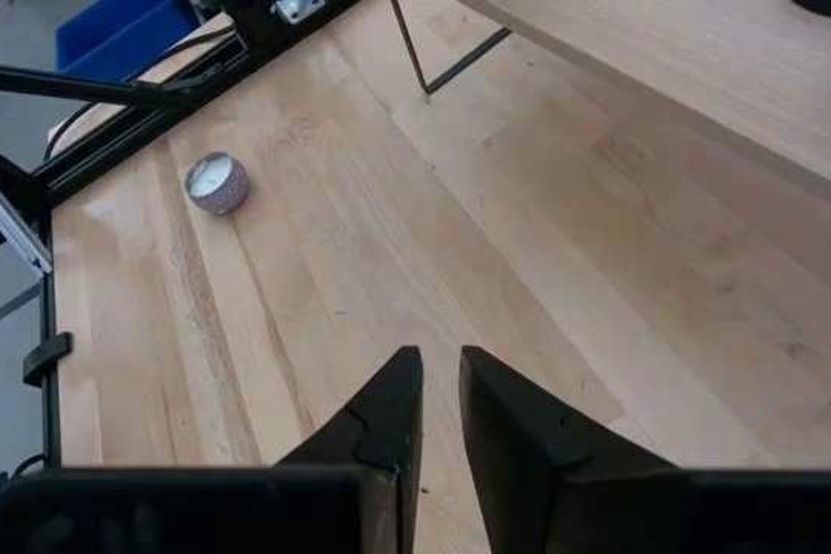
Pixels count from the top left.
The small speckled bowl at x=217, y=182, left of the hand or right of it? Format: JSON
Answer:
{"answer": "left"}
